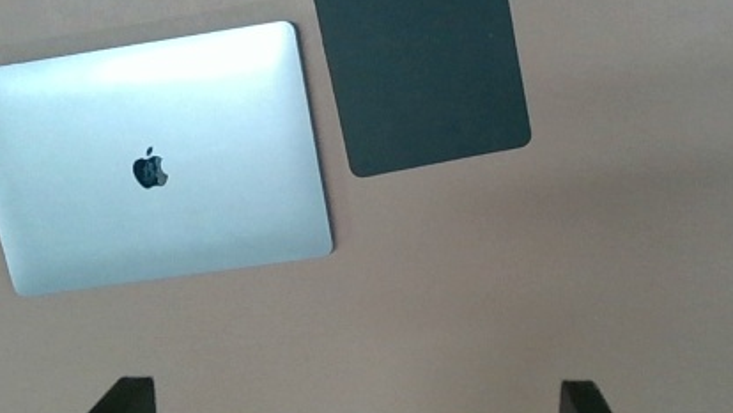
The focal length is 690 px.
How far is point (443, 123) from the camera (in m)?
0.61
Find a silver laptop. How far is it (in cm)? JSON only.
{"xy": [144, 162], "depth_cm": 61.4}
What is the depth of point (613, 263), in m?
0.63
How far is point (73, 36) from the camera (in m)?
0.60
